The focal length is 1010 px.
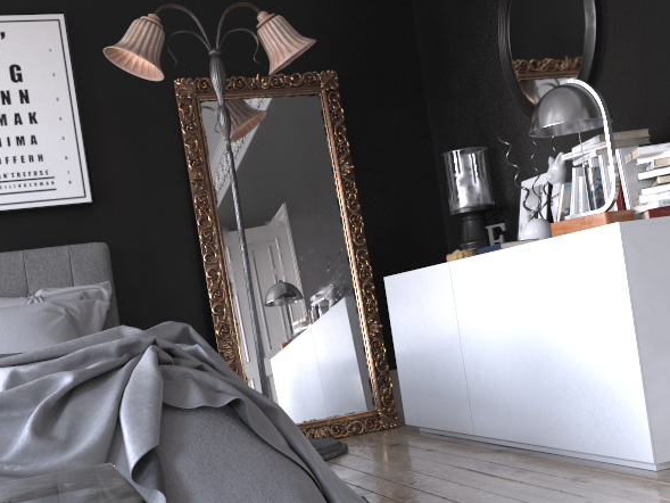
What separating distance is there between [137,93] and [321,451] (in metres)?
2.34

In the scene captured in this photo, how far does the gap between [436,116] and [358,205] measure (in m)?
0.78

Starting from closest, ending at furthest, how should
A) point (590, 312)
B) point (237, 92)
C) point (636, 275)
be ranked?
point (636, 275), point (590, 312), point (237, 92)

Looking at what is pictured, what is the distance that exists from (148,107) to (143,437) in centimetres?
335

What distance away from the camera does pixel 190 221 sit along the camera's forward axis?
234 inches

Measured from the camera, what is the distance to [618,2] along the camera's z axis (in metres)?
4.37

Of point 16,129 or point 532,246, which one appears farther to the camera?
point 16,129

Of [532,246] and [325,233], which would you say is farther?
[325,233]

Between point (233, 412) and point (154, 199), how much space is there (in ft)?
9.54

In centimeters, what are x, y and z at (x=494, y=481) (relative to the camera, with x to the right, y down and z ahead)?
(60, 87, 374)

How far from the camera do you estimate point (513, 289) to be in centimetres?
420

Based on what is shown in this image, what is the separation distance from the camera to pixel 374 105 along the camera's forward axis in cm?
635

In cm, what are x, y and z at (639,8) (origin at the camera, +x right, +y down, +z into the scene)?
(129, -103, 423)

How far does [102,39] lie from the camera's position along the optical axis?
5.91 meters

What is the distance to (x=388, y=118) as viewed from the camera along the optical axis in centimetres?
637

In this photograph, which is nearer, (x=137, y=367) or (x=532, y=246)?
(x=137, y=367)

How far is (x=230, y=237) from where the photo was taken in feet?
19.3

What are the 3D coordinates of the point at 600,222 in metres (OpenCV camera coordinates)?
(0.97, -0.11, 3.65)

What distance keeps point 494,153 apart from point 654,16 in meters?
1.62

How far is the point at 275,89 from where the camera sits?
20.0 ft

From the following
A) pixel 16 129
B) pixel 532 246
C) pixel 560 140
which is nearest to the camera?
pixel 532 246

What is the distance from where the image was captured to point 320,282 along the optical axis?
5985 millimetres

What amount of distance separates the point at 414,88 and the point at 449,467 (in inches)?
116
